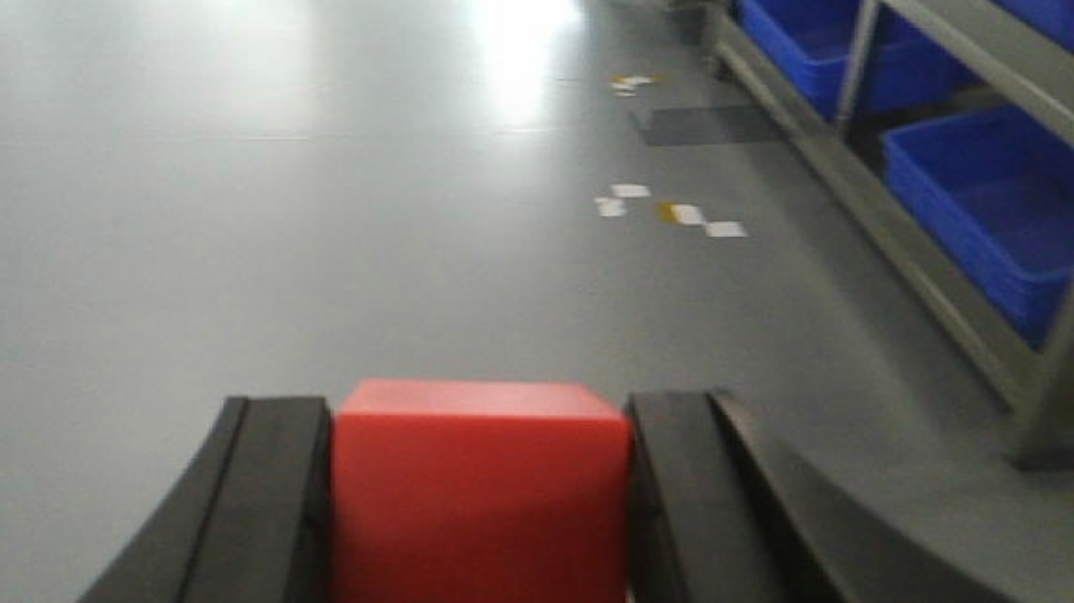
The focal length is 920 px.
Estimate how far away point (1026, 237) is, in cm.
155.5
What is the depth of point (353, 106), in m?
2.268
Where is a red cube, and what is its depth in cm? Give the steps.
Position in the image: (479, 555)
Edges: (337, 532), (624, 537)
Apparent size = sqrt((624 - 337)^2 + (537 - 532)^2) = 287 px
Actual size: about 3.1 cm
Distance = focal length * actual size / apparent size = 920 * 3.1 / 287 = 9.9 cm
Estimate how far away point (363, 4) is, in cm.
278.3
